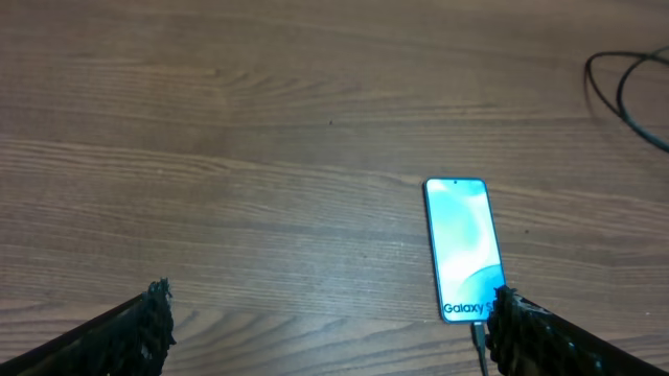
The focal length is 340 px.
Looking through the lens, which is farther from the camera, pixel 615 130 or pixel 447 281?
pixel 615 130

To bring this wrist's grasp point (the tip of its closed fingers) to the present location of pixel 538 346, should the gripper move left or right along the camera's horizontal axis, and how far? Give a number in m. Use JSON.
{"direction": "right", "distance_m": 0.048}

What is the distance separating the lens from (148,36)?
0.431 metres

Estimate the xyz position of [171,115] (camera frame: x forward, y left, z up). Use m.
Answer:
(0.393, 0.190, 0.085)

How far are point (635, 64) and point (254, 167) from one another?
0.601m

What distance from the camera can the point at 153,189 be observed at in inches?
14.08

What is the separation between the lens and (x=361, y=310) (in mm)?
339

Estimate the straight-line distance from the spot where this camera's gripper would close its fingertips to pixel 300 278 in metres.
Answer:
0.256

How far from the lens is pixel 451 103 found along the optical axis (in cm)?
45.1

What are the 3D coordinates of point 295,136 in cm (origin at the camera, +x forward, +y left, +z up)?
(40.3, 4.8, 6.2)

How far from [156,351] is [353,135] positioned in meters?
0.349

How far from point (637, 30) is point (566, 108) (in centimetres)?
24.2

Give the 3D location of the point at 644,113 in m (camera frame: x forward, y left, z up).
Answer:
(0.489, -0.449, 0.110)

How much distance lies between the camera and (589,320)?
36.5 cm

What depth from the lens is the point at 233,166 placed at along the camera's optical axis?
14.90 inches

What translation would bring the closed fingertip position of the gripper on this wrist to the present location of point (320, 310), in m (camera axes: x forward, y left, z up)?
(0.239, 0.014, -0.086)

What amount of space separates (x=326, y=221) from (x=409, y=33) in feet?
1.016

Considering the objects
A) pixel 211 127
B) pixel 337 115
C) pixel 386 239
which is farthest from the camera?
pixel 337 115

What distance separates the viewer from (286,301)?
0.333 metres

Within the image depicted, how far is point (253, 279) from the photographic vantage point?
337mm

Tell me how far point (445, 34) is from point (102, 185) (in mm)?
486

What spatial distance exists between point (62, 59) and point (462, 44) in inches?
20.67

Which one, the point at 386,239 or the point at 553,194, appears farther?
the point at 553,194

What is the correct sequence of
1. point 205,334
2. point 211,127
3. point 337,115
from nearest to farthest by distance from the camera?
point 205,334, point 211,127, point 337,115

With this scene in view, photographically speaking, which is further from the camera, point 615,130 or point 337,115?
point 615,130

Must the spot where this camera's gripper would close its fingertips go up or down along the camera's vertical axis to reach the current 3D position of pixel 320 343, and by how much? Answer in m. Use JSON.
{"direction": "down", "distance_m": 0.114}

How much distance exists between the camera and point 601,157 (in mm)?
449
